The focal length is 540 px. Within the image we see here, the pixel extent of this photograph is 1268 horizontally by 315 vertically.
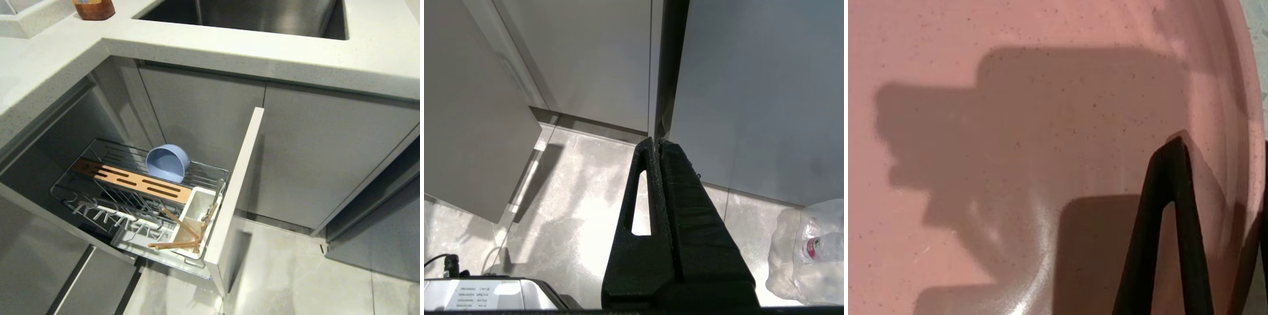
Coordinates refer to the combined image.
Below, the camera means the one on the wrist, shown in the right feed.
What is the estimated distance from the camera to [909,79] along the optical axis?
0.525 feet

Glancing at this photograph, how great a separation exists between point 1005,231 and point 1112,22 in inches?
2.45

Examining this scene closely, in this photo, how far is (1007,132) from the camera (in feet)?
0.496

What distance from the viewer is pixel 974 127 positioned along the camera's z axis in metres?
0.154

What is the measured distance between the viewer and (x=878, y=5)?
0.536 ft

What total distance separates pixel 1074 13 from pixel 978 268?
72mm

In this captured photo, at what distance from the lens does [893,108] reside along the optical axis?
0.161m

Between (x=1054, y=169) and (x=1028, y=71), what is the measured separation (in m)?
0.027

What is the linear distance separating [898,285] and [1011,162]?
0.147 feet

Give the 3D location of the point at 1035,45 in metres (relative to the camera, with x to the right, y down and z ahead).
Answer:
(-0.006, -0.030, 0.151)

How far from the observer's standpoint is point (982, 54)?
0.155 metres

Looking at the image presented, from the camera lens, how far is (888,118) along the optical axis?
161 mm

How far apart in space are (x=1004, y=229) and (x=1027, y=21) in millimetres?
56

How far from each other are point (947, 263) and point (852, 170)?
0.037 metres

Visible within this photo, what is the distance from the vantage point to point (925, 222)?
0.508ft

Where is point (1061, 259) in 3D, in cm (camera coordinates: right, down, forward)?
(0.1, 2.7, 14.3)

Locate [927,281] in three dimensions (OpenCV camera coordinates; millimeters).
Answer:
(-34, 33, 153)

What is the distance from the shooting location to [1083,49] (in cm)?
14.8
